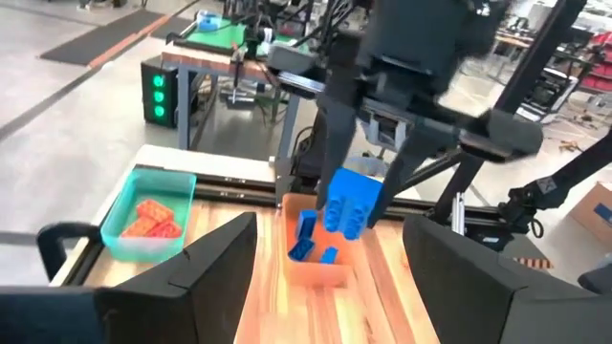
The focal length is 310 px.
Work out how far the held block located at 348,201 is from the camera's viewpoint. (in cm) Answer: 23.4cm
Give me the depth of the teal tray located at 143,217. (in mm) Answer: 583mm
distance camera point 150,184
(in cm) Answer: 64.4cm
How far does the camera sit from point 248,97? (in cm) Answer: 284.1cm
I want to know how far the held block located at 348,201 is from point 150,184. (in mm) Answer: 545mm
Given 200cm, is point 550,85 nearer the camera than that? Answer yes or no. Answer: no
